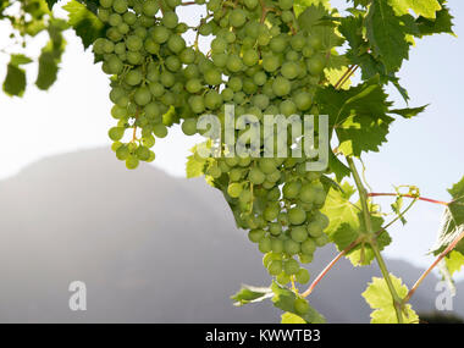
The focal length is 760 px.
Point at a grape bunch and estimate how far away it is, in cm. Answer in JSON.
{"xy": [259, 93], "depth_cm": 56.4}
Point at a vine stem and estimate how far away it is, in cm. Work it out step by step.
Location: (373, 242)
Opposite edges: (348, 156), (402, 322)
Apparent size = sqrt((402 - 348)^2 + (322 - 156)^2) = 175 px
True size: about 13.5 cm
Depth = focal length * true size / apparent size = 760 * 13.5 / 175 = 58.6 cm
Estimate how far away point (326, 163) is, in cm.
56.5
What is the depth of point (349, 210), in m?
0.71
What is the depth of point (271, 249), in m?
0.58
